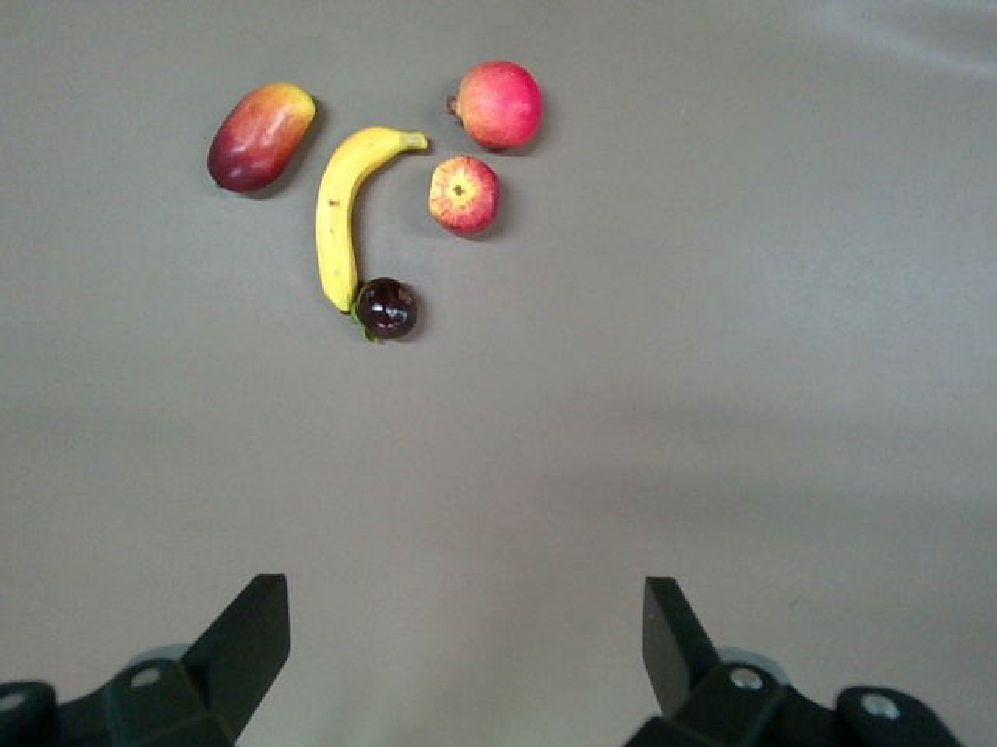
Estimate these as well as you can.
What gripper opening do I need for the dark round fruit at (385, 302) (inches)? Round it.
2 in.
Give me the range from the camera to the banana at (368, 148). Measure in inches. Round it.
23 in.
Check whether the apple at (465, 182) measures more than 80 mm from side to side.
No.
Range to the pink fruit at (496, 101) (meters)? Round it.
0.54 m.
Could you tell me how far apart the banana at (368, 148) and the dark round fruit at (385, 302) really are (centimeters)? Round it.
15 cm.
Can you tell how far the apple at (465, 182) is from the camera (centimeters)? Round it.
55 cm.
